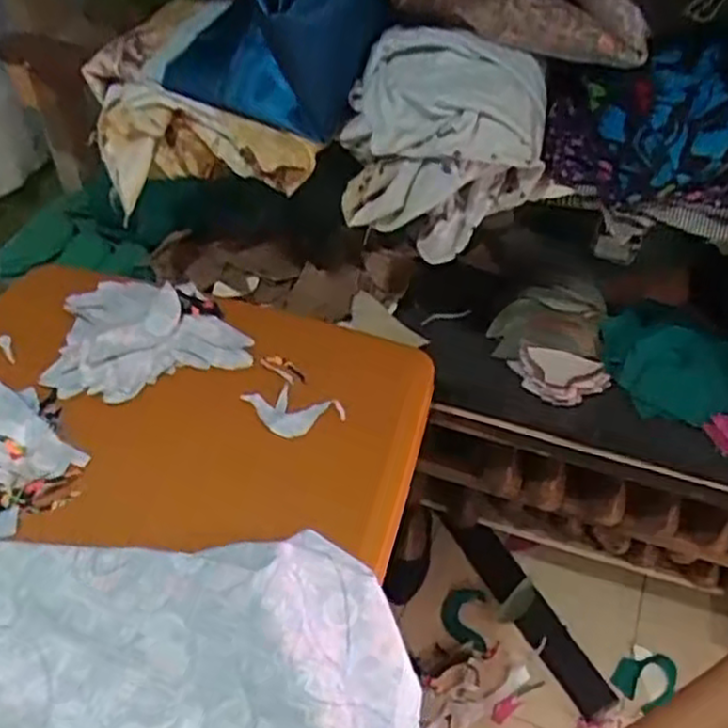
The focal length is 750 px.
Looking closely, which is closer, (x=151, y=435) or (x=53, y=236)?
(x=151, y=435)

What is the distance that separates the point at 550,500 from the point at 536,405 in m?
0.241

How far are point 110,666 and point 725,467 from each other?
638mm

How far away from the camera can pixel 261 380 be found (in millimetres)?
768

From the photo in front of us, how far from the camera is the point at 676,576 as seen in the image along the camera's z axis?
3.873ft

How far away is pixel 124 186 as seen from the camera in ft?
2.727

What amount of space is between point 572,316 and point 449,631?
682 millimetres

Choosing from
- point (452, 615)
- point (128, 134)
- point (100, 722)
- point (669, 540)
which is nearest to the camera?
point (100, 722)

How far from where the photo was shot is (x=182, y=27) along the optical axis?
80.9 centimetres

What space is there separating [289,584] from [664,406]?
0.517 metres

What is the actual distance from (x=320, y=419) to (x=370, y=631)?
0.225 m

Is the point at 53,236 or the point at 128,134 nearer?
the point at 128,134

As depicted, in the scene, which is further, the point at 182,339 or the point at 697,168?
the point at 182,339

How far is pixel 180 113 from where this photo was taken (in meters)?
0.789

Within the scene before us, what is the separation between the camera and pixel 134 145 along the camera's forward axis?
0.819 metres

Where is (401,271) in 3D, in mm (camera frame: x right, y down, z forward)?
(49, -119, 974)

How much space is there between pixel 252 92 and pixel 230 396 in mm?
300

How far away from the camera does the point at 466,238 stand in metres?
0.746

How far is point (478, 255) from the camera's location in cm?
109.3

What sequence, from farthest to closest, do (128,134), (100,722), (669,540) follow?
(669,540) → (128,134) → (100,722)

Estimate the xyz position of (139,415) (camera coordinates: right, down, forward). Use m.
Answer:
(-0.212, 0.049, 0.732)

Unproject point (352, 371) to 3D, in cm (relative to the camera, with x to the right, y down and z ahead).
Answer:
(-1.1, 0.8, 74.2)

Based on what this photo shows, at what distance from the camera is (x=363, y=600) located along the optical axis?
57.1 centimetres
